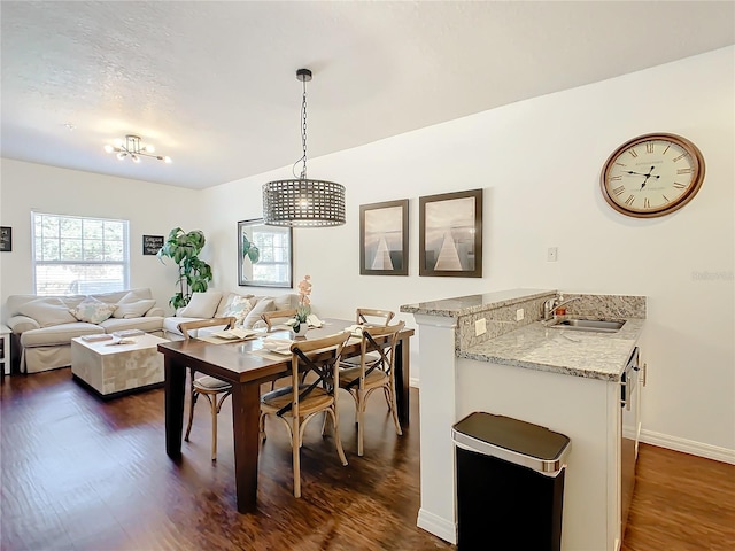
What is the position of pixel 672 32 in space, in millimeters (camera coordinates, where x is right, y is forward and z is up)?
(1816, 2238, 1446)

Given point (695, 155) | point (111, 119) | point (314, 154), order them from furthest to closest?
point (314, 154) > point (111, 119) > point (695, 155)

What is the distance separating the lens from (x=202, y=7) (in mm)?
1978

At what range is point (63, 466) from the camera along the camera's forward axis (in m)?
2.40

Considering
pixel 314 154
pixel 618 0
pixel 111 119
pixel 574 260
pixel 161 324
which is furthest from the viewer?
pixel 161 324

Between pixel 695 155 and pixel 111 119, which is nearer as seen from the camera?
pixel 695 155

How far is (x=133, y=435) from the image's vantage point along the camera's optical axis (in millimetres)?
2861

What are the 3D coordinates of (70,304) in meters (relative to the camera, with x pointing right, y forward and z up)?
(-4.16, 5.26, -0.41)

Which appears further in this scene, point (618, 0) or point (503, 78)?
point (503, 78)

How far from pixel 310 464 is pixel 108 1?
2861mm

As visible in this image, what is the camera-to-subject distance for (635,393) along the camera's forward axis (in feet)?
6.61

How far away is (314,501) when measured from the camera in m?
2.06

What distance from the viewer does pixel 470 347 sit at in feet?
5.90

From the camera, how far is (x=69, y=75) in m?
2.68

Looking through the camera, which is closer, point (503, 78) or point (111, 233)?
point (503, 78)

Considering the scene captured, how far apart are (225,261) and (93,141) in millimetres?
2632

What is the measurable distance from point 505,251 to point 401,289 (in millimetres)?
1180

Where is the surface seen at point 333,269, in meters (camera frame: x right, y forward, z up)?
(-0.42, 4.70, 0.08)

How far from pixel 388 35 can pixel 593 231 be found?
2.04 meters

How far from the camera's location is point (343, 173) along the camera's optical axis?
4535mm

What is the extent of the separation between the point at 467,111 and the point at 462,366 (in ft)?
8.32

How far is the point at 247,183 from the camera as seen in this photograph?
19.4ft

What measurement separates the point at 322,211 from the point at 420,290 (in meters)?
1.70
